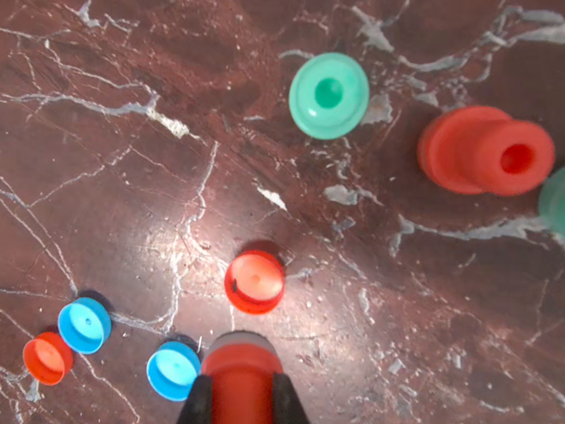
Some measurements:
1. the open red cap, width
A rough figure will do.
The width across the open red cap works out to 3 cm.
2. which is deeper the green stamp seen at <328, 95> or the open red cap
Out of the green stamp seen at <328, 95> and the open red cap, the one further from the camera is the open red cap.
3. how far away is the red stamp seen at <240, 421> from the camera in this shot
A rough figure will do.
The distance between the lens and the red stamp seen at <240, 421> is 8 cm.
